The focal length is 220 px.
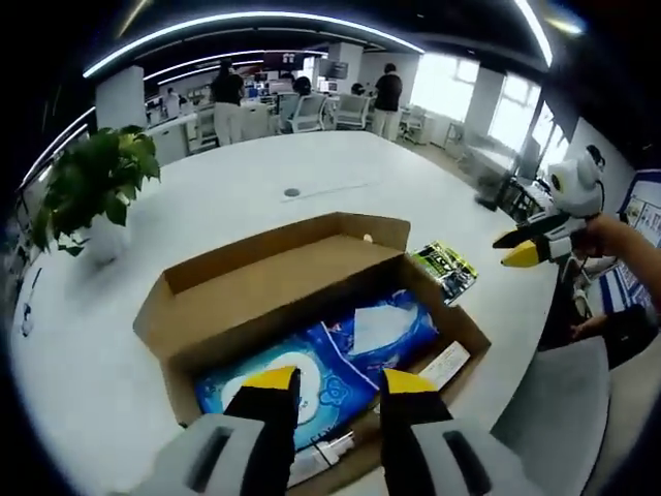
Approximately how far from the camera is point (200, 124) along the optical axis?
184.1 centimetres

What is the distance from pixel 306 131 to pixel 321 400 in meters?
2.728

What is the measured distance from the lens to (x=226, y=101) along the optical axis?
1640mm

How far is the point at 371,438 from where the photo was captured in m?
0.181

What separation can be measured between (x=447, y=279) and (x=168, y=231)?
576mm

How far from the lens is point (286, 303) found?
19.1cm

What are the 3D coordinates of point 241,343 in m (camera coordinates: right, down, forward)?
(-0.096, 0.071, 0.185)

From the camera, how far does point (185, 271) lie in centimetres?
25.1

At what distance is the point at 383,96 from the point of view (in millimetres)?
2471

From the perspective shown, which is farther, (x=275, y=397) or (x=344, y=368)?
(x=344, y=368)

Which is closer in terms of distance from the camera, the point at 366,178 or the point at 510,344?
the point at 510,344

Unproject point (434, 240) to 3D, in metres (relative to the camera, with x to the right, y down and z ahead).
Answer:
(0.199, -0.062, 0.432)

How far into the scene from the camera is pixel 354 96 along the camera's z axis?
2268mm

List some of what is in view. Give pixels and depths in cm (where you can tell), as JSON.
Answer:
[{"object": "potted green plant", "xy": [88, 191]}, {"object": "grey chair", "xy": [558, 413]}, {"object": "blue soft pack", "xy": [338, 359], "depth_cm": 20.4}, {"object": "open cardboard shoe box", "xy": [212, 310], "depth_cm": 19.9}]

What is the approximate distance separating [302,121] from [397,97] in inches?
65.98

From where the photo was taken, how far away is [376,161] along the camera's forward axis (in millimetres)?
708

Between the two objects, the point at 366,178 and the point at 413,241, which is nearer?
the point at 413,241

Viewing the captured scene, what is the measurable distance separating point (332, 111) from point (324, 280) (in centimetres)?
319.8
